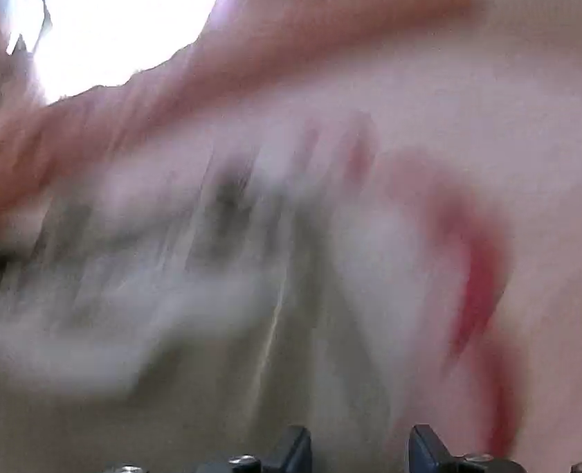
Quick one: the surface at <196, 68> or the surface at <457, 68>, which is farther out from the camera?
[A] the surface at <457, 68>
[B] the surface at <196, 68>
Answer:
B
Tell me the distance between the surface at <57, 102> and the surface at <196, 68>.
[A] 10 cm
[B] 17 cm
[C] 29 cm
[D] 5 cm
Answer:
C
Give me the range from the camera to the surface at <170, 12>.
[A] 579 cm
[B] 308 cm
Answer:
B
What's the depth of the surface at <212, 71> in this frame?
[A] 208 cm
[B] 96 cm
[C] 452 cm
Answer:
B
How far into the scene is the surface at <57, 102>, counting from the camera?
[A] 173 cm
[B] 96 cm
Answer:
B
For the log: distance between the surface at <76, 39> and the surface at <170, 12>?
[A] 35 cm
[B] 63 cm
[C] 19 cm
Answer:
B
What depth would a depth sensor at the camera report for the surface at <304, 3>?
[A] 179 cm
[B] 330 cm
[C] 97 cm
[D] 53 cm
Answer:
C
